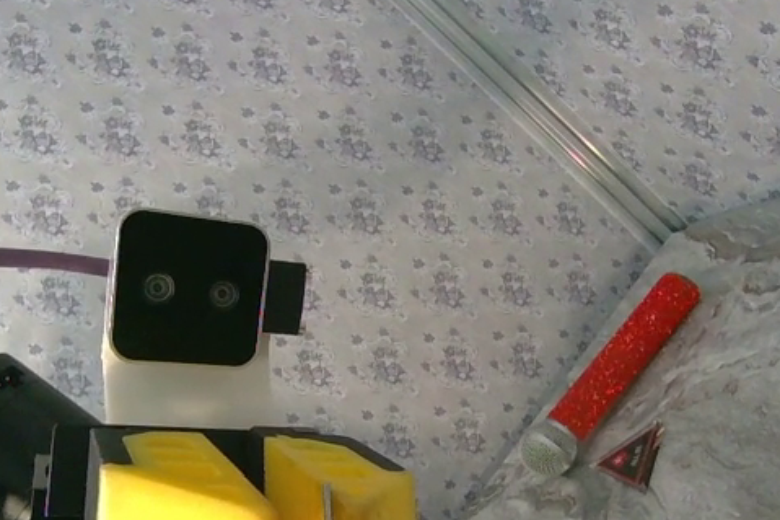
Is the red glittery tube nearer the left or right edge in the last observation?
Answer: Right.
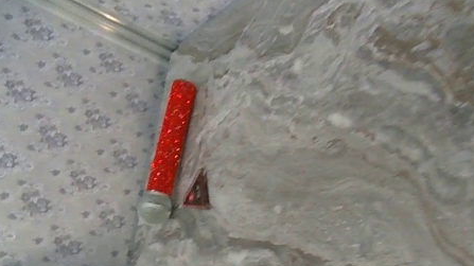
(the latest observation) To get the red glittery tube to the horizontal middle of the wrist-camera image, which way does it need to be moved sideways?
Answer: Right.
